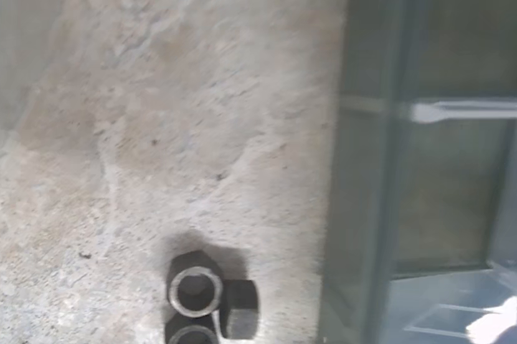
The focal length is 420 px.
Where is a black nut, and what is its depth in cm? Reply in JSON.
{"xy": [192, 281], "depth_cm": 16.1}
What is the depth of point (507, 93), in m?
0.159
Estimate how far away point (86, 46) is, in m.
0.139
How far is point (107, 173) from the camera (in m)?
0.152
